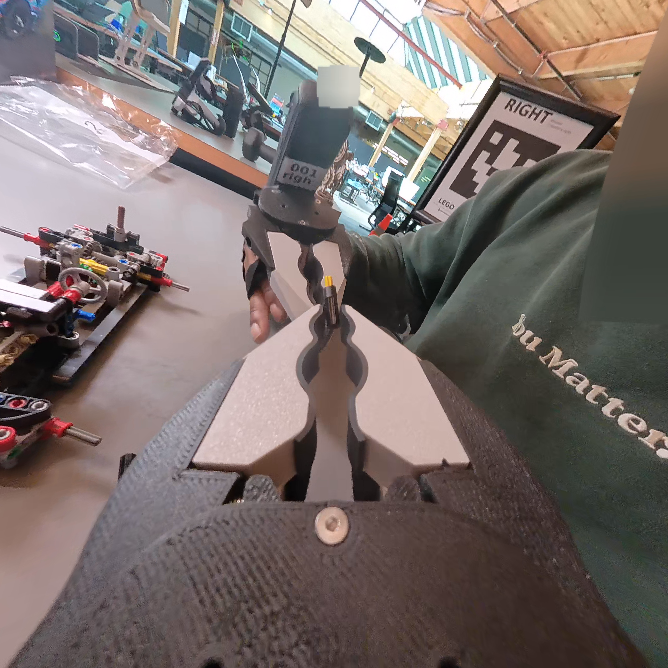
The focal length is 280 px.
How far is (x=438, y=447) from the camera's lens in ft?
0.22

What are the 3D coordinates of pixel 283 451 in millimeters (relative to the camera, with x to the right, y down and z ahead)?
(-12, 28, 67)

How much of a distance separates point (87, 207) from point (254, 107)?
1092 millimetres

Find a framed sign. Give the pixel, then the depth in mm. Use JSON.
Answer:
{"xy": [506, 151], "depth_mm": 599}

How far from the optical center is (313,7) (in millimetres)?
4371

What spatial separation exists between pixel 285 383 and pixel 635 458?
0.22 metres

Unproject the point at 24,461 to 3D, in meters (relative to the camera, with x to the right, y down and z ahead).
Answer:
(-0.148, 0.061, 0.134)

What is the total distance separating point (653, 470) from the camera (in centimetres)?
16.1

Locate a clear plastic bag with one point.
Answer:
(72, 122)

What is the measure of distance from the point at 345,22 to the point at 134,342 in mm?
6545

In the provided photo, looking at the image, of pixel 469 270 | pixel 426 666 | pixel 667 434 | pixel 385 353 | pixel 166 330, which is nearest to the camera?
pixel 426 666

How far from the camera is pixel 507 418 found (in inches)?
8.75

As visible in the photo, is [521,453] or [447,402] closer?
[447,402]

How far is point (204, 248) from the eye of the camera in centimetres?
37.5

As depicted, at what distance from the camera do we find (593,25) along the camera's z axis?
3273 mm

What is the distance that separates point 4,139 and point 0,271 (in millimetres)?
295

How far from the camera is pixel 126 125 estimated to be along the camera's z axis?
0.49m

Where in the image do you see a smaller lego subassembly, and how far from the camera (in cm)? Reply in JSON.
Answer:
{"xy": [21, 426], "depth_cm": 12.6}

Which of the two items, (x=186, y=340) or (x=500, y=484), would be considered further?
(x=186, y=340)

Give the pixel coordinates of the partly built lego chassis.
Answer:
(83,275)

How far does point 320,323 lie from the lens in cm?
12.6
